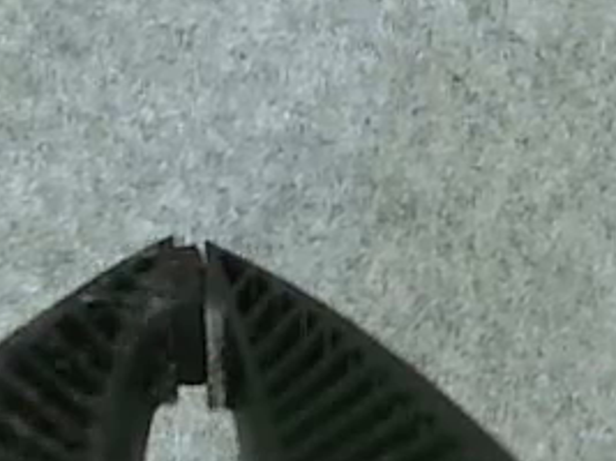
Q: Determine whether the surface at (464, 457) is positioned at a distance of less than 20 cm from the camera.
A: Yes
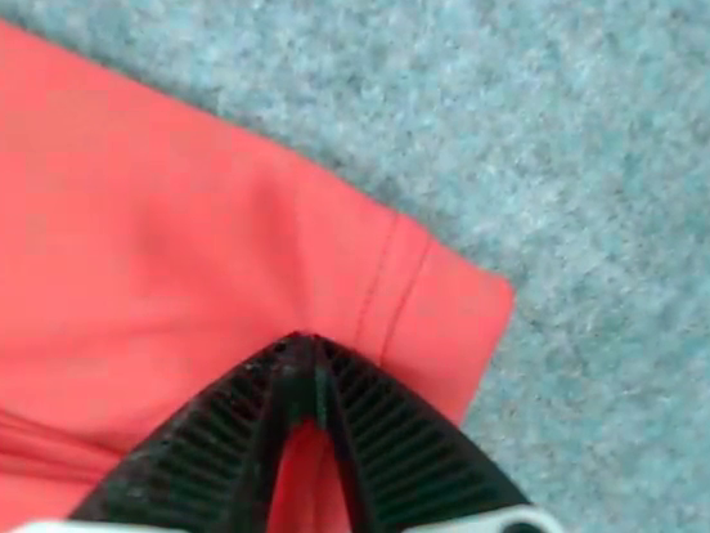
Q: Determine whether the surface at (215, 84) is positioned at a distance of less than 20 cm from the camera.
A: Yes
